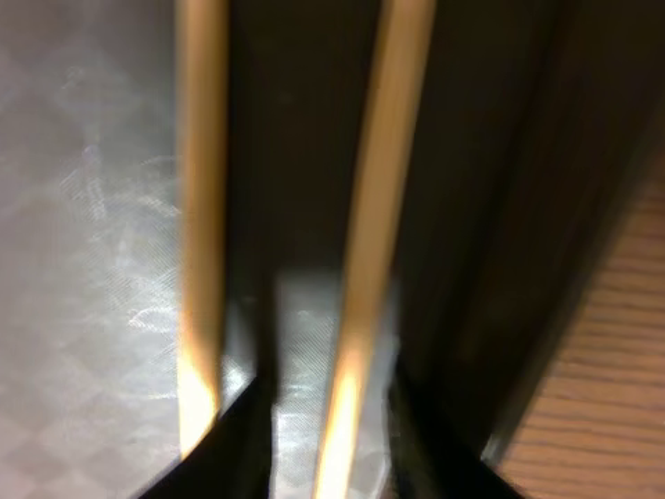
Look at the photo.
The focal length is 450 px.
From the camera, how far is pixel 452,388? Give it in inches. ~3.8 in
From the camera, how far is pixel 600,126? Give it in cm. ~7.3 cm
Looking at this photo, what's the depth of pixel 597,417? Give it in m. ~0.103 m
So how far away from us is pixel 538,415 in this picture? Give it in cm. ~10.2 cm
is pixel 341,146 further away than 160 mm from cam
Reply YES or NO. NO
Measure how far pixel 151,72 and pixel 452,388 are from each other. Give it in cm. ~8.3 cm
